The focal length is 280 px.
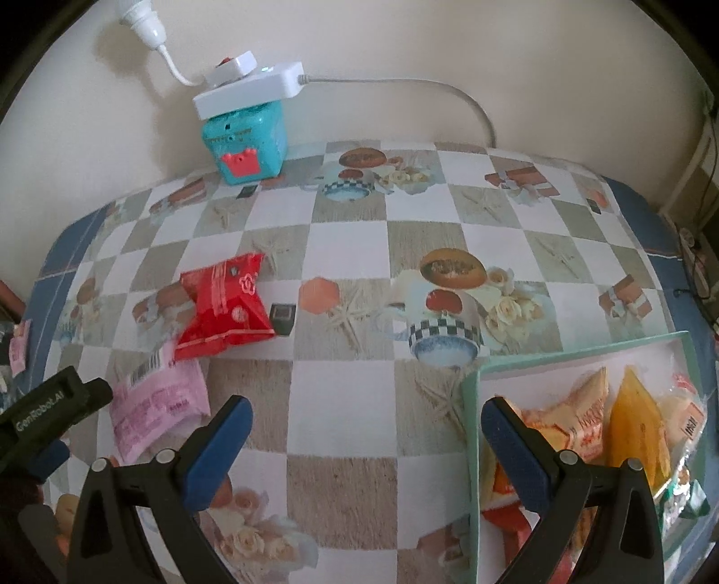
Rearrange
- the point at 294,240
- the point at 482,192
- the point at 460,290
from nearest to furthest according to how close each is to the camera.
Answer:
the point at 460,290, the point at 294,240, the point at 482,192

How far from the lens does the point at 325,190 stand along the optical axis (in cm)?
25.2

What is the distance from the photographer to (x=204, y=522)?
0.405 ft

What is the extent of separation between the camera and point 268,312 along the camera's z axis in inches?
7.57

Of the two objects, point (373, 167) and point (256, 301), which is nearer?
point (256, 301)

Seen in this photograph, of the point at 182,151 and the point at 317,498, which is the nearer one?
the point at 317,498

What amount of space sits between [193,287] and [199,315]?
3.0 cm

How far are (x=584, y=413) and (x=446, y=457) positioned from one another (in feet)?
0.286

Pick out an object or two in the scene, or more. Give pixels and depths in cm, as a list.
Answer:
- table (360,404): 16.2 cm
- red packet (225,308): 15.0 cm
- pink packet (157,409): 13.0 cm
- teal box (245,144): 21.9 cm

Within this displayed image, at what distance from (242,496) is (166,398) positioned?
0.078 meters

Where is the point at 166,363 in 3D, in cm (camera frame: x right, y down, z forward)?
(-12.7, 3.0, 14.3)

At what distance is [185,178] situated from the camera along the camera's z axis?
293mm

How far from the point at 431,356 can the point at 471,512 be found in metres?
0.104

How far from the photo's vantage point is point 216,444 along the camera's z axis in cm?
7.4

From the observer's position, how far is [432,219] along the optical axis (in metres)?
0.228

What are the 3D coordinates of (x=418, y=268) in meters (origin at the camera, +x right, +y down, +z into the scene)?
(0.041, -0.036, 0.204)

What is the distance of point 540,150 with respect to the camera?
0.288 metres

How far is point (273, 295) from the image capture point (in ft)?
0.652
